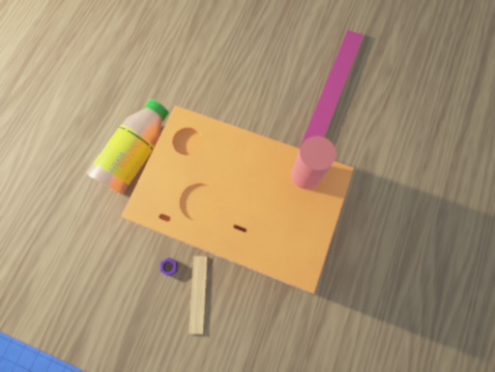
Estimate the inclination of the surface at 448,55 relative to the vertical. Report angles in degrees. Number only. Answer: 90
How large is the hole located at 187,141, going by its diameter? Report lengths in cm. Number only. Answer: 3.4
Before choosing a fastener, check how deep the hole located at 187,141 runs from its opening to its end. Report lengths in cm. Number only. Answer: 0.7
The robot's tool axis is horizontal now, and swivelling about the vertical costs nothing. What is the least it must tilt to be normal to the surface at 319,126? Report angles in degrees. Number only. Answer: 90
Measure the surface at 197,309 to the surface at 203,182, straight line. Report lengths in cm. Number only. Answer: 15.6
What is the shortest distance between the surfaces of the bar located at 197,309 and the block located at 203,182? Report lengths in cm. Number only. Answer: 0.5
